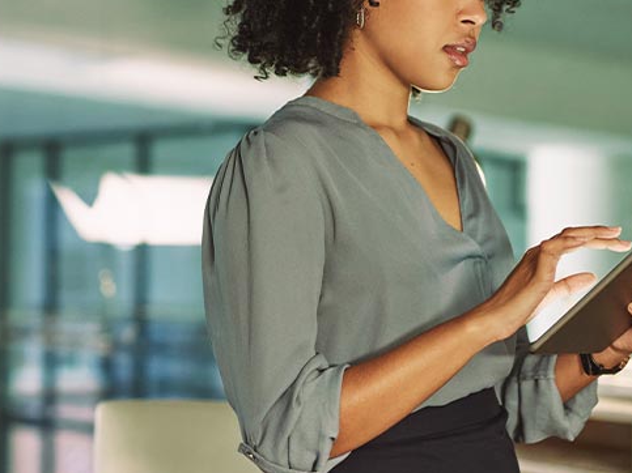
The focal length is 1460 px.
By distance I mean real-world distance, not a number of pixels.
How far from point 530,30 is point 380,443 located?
2.65 meters

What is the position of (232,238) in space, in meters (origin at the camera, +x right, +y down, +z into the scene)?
(-0.08, 0.00, 1.34)

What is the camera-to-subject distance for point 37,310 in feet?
11.7

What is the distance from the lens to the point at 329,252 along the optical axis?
139 centimetres

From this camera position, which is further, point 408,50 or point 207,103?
point 207,103

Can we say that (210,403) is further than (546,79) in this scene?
No

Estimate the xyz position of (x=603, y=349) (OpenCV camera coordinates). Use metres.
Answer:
(0.31, 0.12, 1.56)

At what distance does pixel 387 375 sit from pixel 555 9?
2741mm

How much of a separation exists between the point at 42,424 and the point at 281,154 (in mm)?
2413

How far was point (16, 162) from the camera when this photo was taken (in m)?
3.43

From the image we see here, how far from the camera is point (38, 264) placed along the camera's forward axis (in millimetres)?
3545

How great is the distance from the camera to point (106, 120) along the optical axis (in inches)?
143

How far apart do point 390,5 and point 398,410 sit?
43cm

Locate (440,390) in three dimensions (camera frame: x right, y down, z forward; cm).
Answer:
(12, 15, 143)

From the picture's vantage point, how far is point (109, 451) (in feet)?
7.91

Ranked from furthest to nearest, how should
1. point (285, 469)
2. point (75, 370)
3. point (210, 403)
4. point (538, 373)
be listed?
point (75, 370)
point (210, 403)
point (538, 373)
point (285, 469)

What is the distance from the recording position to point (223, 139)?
3800mm

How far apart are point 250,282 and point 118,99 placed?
2.42 m

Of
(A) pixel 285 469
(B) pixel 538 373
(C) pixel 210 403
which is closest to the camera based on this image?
(A) pixel 285 469

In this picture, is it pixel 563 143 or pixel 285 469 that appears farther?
pixel 563 143

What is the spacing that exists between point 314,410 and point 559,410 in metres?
0.41

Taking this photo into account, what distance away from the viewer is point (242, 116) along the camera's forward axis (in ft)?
12.6

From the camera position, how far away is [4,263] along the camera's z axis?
348 cm
